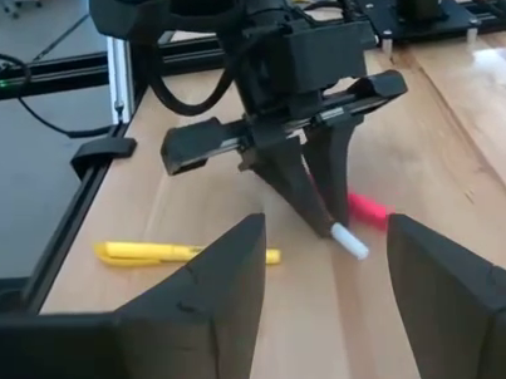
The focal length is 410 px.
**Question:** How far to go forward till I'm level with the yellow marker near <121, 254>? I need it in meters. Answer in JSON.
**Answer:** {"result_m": 0.144}

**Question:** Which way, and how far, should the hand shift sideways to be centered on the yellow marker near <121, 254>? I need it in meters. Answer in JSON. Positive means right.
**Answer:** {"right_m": -0.129}

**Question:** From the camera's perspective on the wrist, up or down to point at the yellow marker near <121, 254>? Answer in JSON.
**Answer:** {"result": "down"}

